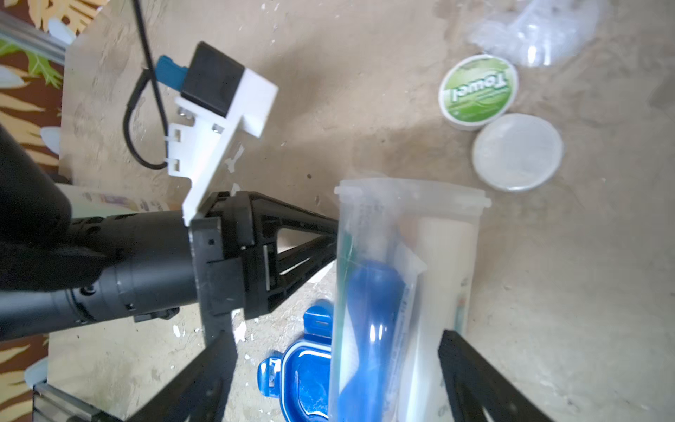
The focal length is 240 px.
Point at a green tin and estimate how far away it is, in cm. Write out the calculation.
Location: (477, 92)
Edge pixels: (459, 63), (497, 117)
Size in pixels = sqrt((497 - 459)^2 + (117 - 63)^2) = 66 px
Physical size: about 4.5 cm
Depth = focal length * physical size / size in pixels = 240 * 4.5 / 66 = 16.4 cm
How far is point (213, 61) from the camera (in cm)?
12.8
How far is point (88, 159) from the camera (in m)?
0.47
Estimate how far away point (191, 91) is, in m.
0.13
